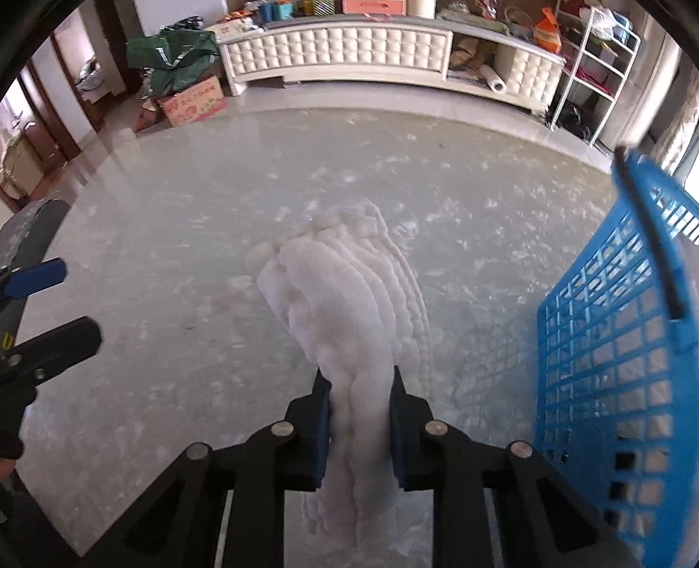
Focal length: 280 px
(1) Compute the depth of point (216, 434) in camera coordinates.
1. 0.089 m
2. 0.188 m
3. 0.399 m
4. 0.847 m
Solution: 2
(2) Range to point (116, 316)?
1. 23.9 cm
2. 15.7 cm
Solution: 1
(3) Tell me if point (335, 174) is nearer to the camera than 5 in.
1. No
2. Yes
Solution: 1
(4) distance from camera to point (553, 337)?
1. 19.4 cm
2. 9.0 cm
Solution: 1
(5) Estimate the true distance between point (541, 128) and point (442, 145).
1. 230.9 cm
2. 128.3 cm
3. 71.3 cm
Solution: 2
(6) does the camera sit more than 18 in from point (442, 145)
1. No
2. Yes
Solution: 1
